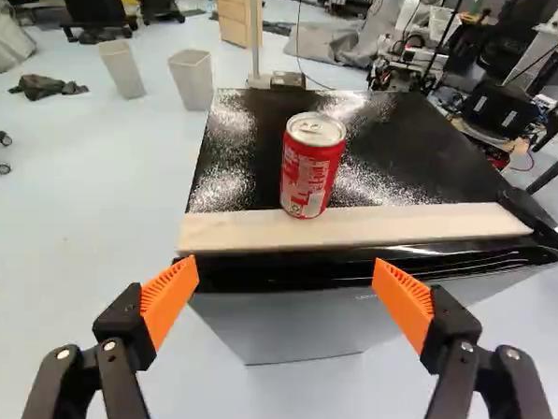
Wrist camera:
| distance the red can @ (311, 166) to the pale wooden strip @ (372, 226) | 116 mm |
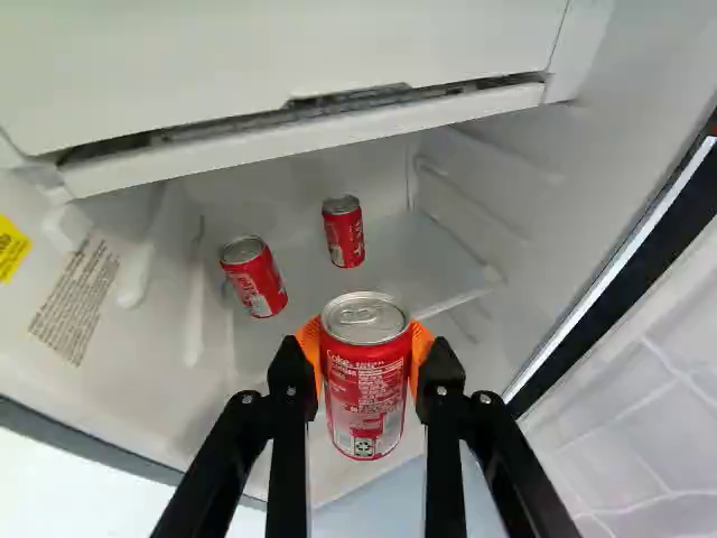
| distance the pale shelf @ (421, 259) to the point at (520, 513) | 379 mm |
